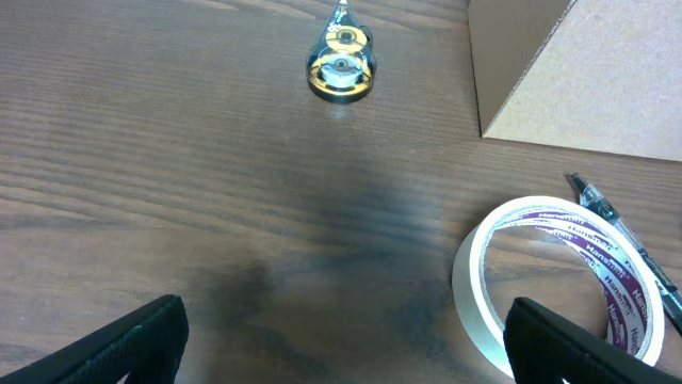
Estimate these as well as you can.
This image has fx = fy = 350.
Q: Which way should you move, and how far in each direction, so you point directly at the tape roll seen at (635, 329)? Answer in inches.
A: The alignment correction needed for the tape roll seen at (635, 329) in the tool frame is 5in to the right and 2in down.
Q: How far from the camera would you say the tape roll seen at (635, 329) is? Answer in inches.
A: In this image, the depth of the tape roll seen at (635, 329) is roughly 6in.
